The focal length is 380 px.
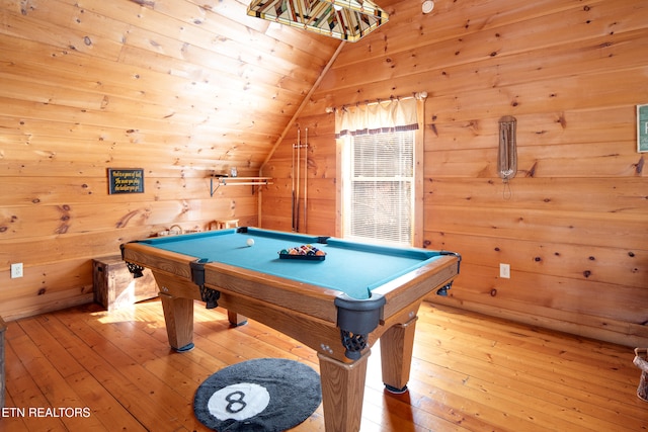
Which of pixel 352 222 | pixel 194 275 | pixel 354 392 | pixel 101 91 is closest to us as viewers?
pixel 354 392

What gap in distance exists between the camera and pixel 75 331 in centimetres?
301

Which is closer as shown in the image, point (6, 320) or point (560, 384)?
point (560, 384)

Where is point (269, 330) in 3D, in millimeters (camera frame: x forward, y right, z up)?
(3047, -438, -925)

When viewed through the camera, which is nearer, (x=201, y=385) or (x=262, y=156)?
(x=201, y=385)

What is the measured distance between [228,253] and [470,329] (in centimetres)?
203

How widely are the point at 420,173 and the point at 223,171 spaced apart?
8.16 feet

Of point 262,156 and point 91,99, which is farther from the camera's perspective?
point 262,156

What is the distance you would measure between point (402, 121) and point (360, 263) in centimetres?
204

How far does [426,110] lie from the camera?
11.8 feet

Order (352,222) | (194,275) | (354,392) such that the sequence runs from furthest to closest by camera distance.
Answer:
(352,222)
(194,275)
(354,392)

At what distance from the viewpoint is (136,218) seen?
397 centimetres

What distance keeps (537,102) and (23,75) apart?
380 centimetres

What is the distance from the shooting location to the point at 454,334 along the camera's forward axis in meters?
2.96

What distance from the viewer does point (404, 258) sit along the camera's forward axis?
7.40 feet

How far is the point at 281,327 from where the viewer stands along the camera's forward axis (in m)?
1.87

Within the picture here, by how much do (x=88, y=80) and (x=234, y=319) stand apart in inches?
86.3

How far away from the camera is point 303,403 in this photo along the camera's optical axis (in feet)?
6.71

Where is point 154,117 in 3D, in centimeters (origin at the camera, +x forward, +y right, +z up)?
(356, -160, 93)

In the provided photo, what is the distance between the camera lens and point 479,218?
131 inches

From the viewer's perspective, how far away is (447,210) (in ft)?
11.5

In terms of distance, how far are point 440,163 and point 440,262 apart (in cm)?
174

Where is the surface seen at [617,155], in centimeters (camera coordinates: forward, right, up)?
(270, 210, 43)
